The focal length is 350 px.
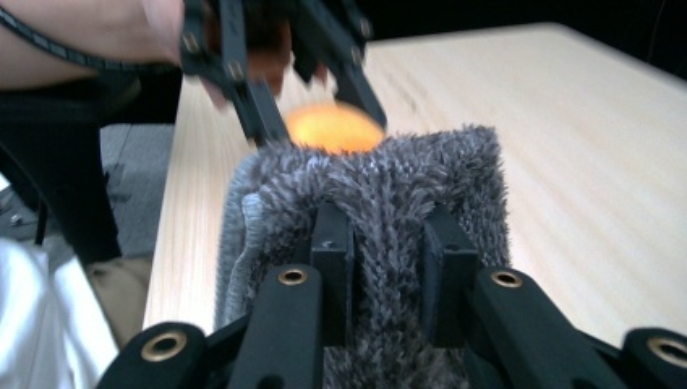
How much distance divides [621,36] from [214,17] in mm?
1503

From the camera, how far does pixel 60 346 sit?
0.26 metres

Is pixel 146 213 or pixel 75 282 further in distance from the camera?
pixel 146 213

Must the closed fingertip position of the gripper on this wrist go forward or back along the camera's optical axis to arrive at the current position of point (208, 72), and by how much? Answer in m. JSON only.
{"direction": "forward", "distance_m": 0.047}

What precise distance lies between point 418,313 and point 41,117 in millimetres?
396

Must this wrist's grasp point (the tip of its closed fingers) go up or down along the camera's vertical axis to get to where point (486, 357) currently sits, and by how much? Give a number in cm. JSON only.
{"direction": "down", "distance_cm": 2.3}

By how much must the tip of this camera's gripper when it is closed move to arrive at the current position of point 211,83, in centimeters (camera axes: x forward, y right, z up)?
(4.9, -6.9, 5.8)

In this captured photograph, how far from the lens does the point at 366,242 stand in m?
0.08

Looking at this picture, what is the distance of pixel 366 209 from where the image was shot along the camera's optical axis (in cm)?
8.2

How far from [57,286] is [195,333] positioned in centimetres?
34.3

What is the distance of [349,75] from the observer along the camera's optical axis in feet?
0.59

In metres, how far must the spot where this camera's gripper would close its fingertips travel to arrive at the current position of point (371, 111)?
0.08

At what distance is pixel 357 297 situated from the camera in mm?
81

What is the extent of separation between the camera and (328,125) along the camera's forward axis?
155 mm

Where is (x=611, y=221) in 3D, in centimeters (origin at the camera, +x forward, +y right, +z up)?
(27.1, 20.8, -2.1)

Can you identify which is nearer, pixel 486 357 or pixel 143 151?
pixel 486 357

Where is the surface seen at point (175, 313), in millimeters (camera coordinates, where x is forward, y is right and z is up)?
(220, -105, -75)

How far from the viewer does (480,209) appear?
92mm

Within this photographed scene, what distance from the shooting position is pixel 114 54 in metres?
0.29

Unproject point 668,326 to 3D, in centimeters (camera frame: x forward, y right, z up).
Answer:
(20.9, 19.3, -7.9)

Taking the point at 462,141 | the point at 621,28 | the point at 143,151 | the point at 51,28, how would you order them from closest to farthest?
the point at 462,141
the point at 51,28
the point at 621,28
the point at 143,151

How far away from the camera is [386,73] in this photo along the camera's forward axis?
1.538 ft

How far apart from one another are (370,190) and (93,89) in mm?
366

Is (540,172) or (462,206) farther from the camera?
(540,172)

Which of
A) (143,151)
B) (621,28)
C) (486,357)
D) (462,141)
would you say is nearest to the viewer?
(486,357)

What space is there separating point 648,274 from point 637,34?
138.1 cm

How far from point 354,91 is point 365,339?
12.9cm
